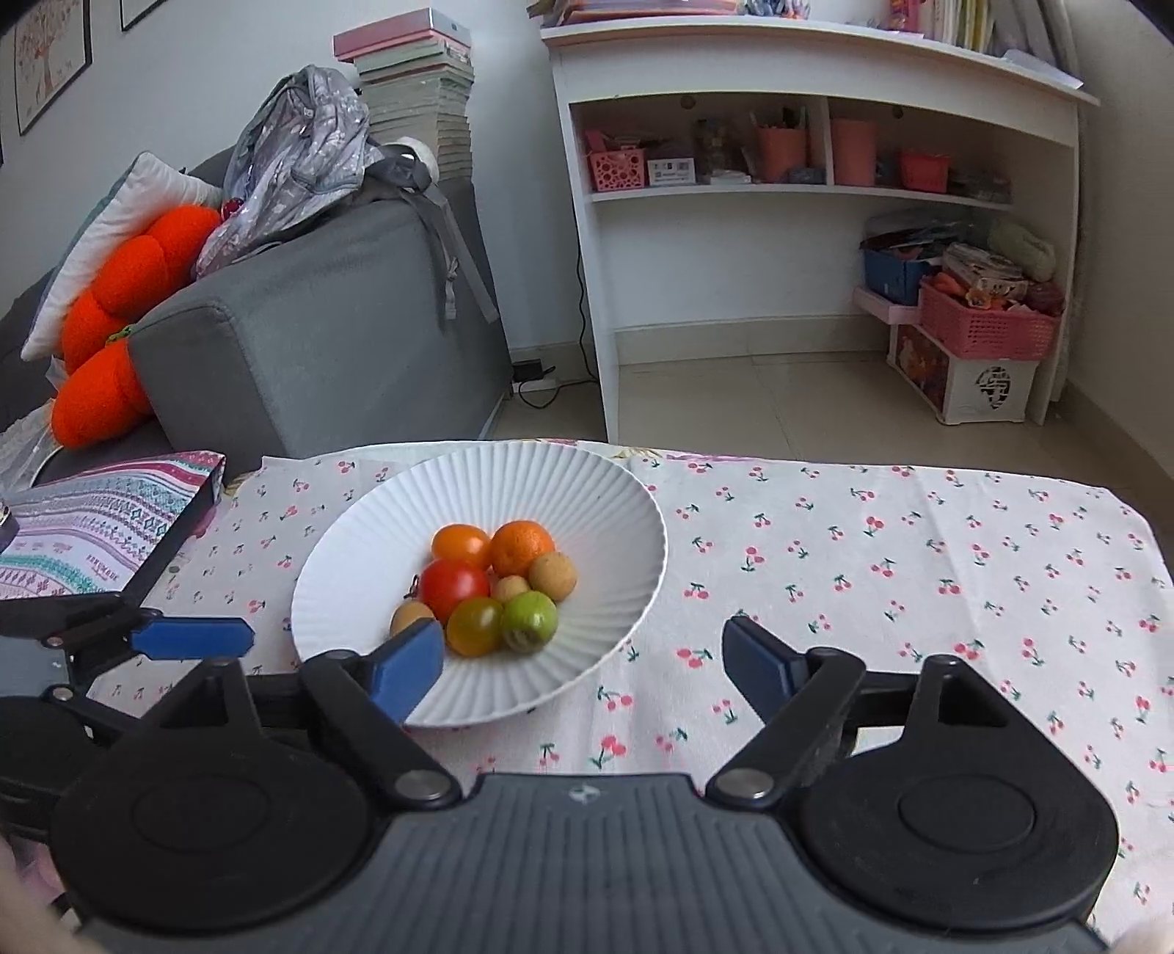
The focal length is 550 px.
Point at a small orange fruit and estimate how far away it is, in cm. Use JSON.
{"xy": [519, 541], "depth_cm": 29.2}
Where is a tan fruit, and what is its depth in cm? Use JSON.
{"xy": [552, 574], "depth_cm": 27.1}
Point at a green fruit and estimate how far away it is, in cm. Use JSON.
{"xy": [532, 614], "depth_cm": 24.2}
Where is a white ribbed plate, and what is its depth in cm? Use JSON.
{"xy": [596, 511], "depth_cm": 31.5}
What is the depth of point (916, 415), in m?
0.982
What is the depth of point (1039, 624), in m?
0.221
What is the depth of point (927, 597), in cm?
25.9
